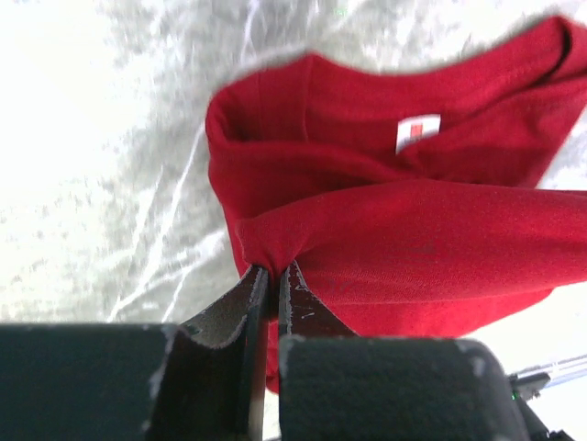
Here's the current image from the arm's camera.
Nearer to camera: the point at <254, 313>, or the point at <231, 34>?
1: the point at <231, 34>
2: the point at <254, 313>
Answer: 2: the point at <254, 313>
Compute the depth of the point at <303, 18> in camera coordinates.
1: 23.2 cm
2: 14.6 cm
Answer: 2: 14.6 cm
How far is the point at <161, 113> from where the picture was taken?
1: 30.5 cm
2: 62.4 cm
3: 127.6 cm
4: 14.9 cm
Answer: 4: 14.9 cm
What's the z-distance of the point at <264, 315> from the camera?
1: 14.8 cm
2: 5.3 cm
3: 8.8 cm
4: 24.9 cm
Answer: 3: 8.8 cm
how far away is the point at <305, 236> from the camera in this shot
1: 14.4 cm
2: 3.3 cm
3: 6.9 cm
Answer: 1: 14.4 cm
Estimate the true distance between the point at <303, 18> and the point at <254, 313>.
1: 3.6 cm
2: 6.6 cm
3: 12.2 cm
Answer: 3: 12.2 cm
